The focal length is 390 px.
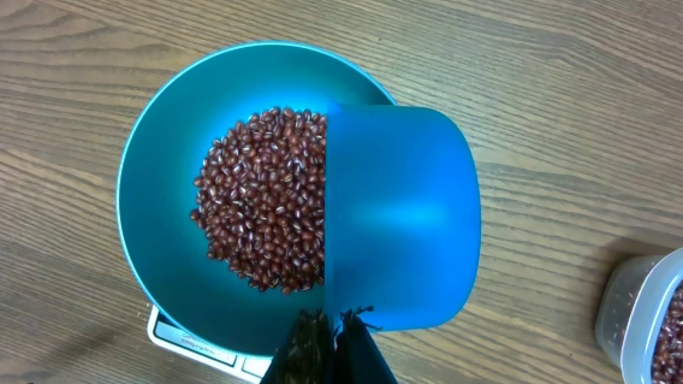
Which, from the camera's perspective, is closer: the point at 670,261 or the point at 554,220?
the point at 670,261

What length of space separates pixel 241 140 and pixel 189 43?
114 mm

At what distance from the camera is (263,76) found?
0.23m

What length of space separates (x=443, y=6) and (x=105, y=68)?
27.3 cm

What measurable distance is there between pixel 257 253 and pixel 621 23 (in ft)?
1.05

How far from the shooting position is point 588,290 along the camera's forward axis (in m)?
0.30

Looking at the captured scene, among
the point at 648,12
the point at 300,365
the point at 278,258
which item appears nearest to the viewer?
the point at 300,365

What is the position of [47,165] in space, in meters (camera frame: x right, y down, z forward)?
(-0.239, -0.022, 0.313)

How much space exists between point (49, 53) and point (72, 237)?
151 mm

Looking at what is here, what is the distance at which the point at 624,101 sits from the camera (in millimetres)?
296

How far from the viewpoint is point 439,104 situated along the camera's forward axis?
30.2 cm

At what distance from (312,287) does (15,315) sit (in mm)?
259

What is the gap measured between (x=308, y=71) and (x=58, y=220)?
0.811 ft

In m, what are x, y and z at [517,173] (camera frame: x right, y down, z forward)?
(0.135, -0.014, 0.300)

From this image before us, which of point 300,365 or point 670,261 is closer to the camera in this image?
point 300,365

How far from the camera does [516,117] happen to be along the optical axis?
0.30 metres

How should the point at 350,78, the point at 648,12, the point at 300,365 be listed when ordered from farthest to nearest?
the point at 648,12
the point at 350,78
the point at 300,365

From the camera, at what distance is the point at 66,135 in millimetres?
313

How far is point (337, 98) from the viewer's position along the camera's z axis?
24.0cm

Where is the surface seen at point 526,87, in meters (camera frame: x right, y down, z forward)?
(0.142, -0.081, 0.299)

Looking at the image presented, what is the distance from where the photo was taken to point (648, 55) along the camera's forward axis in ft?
0.97

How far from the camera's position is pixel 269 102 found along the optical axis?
25.7cm

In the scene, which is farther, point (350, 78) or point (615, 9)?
point (615, 9)
